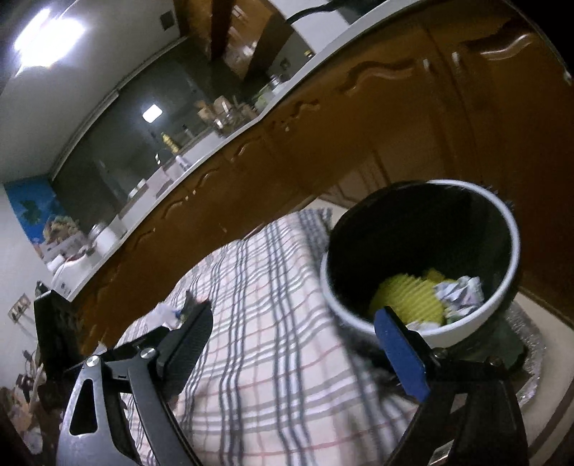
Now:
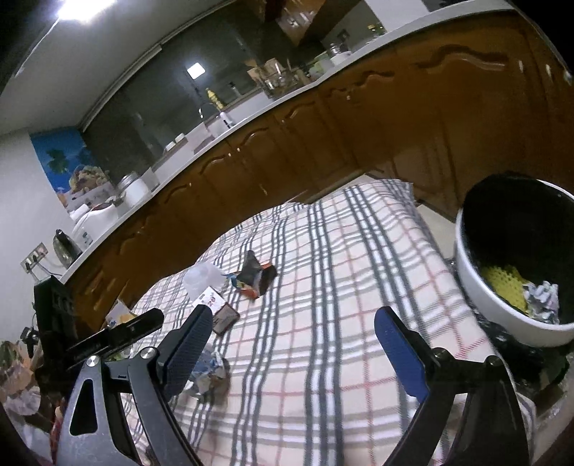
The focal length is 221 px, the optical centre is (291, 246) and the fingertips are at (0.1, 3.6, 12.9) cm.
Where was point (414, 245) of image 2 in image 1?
[300, 271]
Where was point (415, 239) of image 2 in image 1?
[301, 265]
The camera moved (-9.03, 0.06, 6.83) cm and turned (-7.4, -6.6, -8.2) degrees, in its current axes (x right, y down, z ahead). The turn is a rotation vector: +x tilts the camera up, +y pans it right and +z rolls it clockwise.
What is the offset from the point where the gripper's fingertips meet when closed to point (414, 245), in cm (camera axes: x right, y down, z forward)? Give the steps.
Same point in image 1: (300, 271)
Lens distortion: too large to triangulate
Depth ≈ 21.0 cm
Right of the camera ≈ 13.2 cm
Down from the camera ≈ -0.1 cm
From the fingertips = (right, down, depth) - fingertips = (13.2, -0.1, 21.0) - (0.1, 3.6, 12.9) = (13.1, -3.7, 8.1) cm
Between the fingers? no
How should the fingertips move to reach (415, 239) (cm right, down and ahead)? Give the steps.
Same point in image 1: (301, 265)
Lens distortion: too large to triangulate
Depth ≈ 21.4 cm
Right of the camera ≈ 13.5 cm
Down from the camera ≈ -0.7 cm
From the fingertips = (right, down, depth) - fingertips = (13.5, -0.7, 21.4) - (0.1, 3.6, 12.9) = (13.4, -4.3, 8.5) cm
Between the fingers? no
